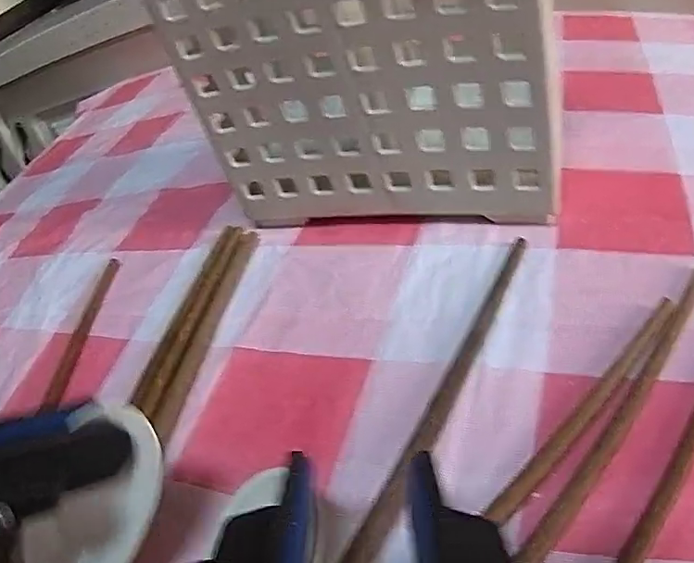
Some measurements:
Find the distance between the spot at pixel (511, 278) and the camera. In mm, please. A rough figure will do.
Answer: 202 millimetres
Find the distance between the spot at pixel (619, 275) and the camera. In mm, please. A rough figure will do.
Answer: 190 millimetres
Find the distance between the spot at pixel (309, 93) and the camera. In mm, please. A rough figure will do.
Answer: 208 millimetres
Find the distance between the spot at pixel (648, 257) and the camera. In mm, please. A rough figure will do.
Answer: 192 millimetres
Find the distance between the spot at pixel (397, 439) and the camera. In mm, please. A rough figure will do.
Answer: 166 millimetres
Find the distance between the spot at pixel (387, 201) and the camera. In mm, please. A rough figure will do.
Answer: 236 millimetres
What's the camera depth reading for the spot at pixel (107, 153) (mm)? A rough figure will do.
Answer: 423 millimetres
